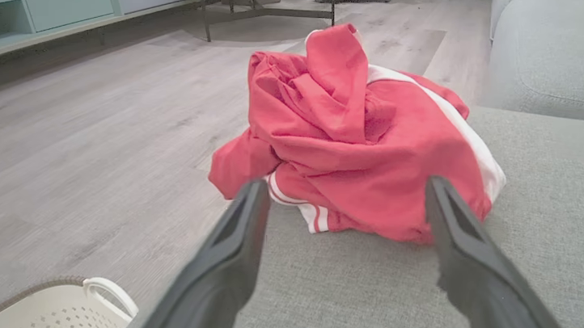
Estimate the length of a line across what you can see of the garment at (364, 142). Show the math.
Actual size ≈ 19.0 cm
Endpoints: (249, 95), (496, 196)
Size in pixels = √((496 - 249)² + (196 - 95)²) = 267 px
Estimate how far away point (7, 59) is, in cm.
187.2
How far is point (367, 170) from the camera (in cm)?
26.1
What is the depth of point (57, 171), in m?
1.028
